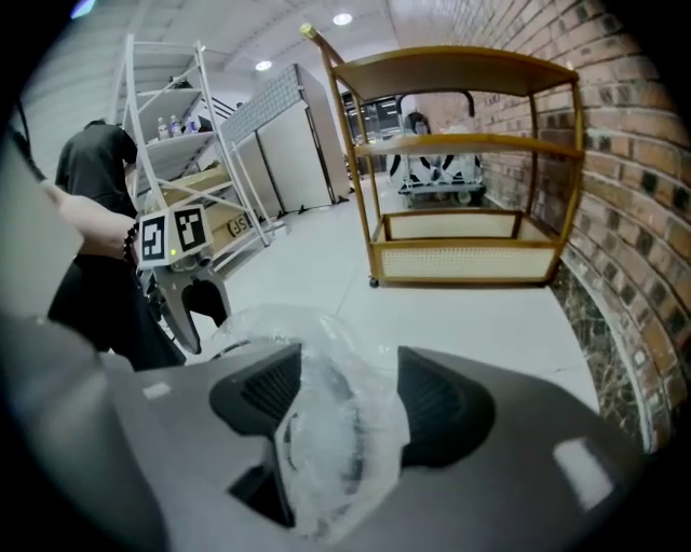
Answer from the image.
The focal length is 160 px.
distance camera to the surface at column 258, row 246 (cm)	136.2
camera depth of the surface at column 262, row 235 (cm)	128.7
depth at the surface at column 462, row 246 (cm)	40.4
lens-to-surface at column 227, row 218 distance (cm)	99.6
